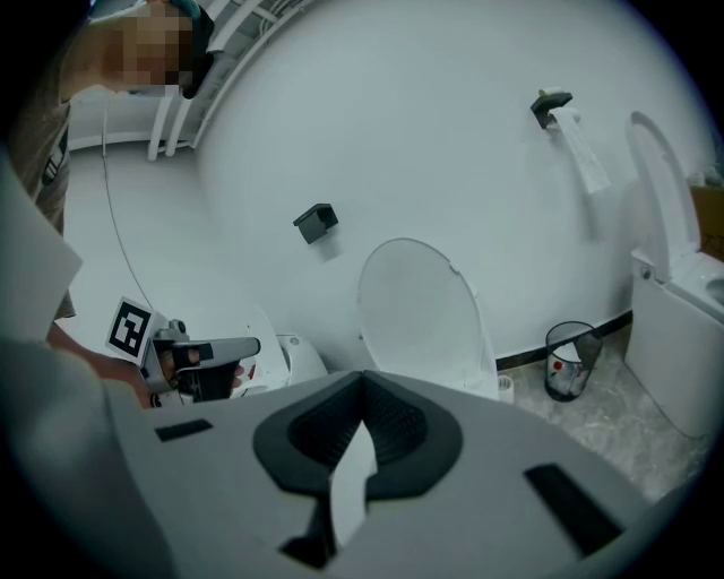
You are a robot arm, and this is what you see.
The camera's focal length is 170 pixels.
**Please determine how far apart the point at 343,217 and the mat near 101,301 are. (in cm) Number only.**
mat not found

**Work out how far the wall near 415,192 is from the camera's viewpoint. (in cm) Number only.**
59.4

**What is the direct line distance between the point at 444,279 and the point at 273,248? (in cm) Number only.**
99.1

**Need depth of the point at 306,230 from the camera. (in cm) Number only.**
73.7

